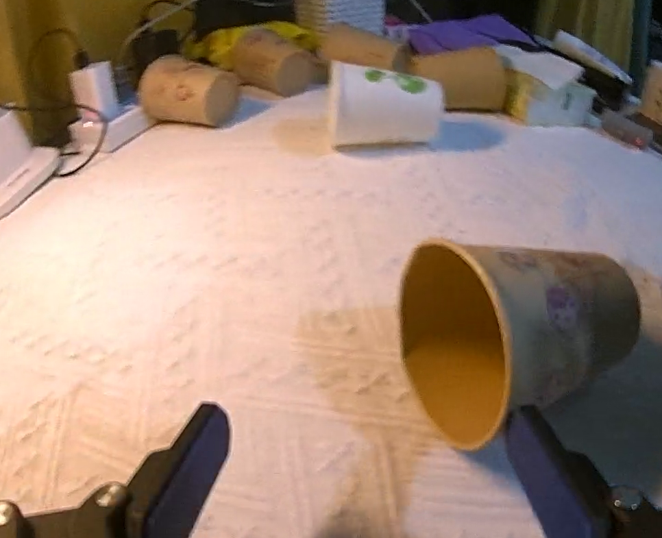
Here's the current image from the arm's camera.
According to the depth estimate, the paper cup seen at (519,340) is 4.0 in from the camera.
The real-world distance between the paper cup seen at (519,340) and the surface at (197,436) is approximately 3.4 in.
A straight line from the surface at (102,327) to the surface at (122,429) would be 2.5 in long.
